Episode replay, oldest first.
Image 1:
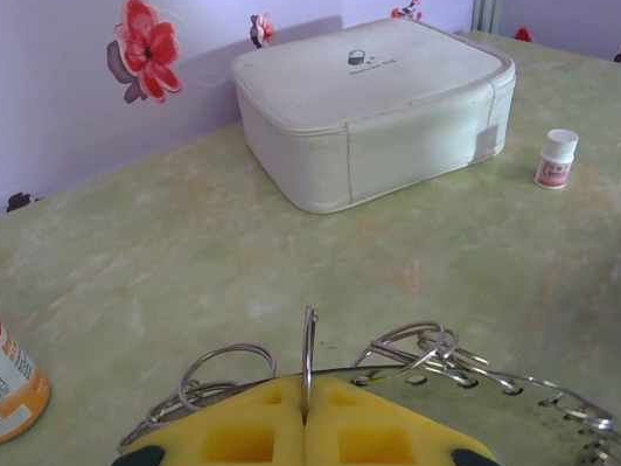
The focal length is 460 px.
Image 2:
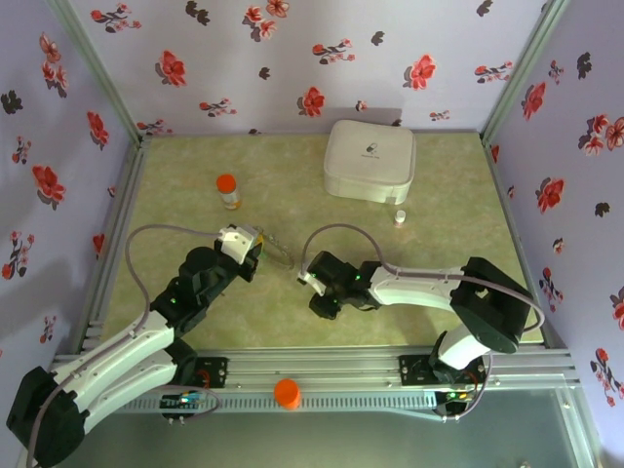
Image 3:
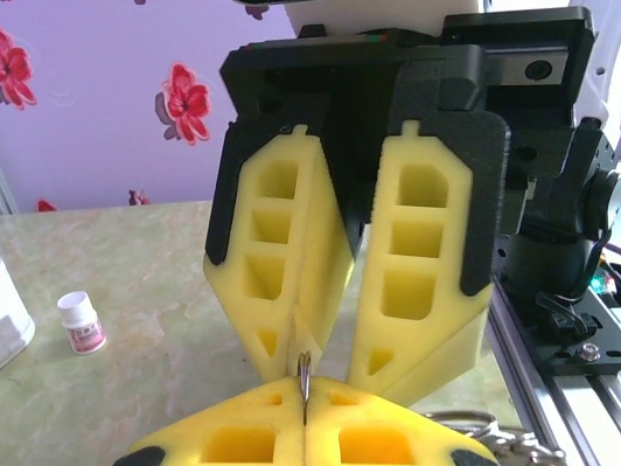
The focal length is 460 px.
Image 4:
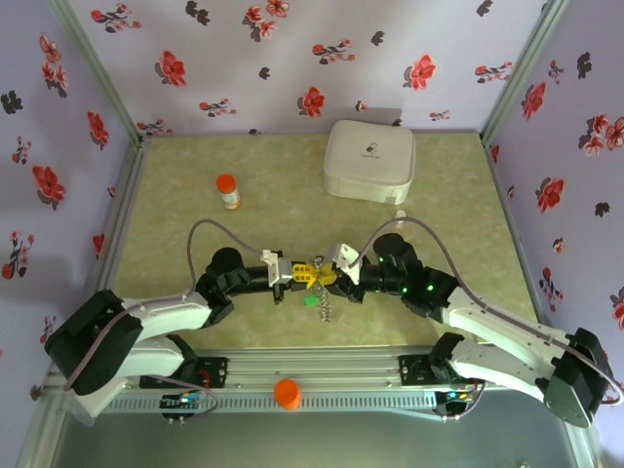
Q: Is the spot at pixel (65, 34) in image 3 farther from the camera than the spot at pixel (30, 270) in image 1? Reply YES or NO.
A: YES
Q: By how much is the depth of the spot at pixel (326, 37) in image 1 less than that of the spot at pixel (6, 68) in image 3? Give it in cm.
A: 12.7 cm
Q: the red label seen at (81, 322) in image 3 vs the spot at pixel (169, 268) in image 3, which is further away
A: The spot at pixel (169, 268) in image 3
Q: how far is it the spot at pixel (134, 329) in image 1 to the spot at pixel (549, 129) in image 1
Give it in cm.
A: ~48.5 cm
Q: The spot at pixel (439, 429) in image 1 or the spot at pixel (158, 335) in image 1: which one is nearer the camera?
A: The spot at pixel (439, 429) in image 1
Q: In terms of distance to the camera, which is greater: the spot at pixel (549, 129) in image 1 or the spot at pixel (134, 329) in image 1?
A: The spot at pixel (549, 129) in image 1
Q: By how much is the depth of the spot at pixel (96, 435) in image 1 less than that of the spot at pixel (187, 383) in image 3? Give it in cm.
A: 6.9 cm
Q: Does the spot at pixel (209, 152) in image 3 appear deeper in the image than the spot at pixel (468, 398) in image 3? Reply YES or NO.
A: YES
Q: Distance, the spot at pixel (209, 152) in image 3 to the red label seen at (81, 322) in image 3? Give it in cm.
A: ~38.3 cm
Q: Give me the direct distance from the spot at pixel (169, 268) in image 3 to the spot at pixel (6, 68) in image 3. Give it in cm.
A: ~44.2 cm
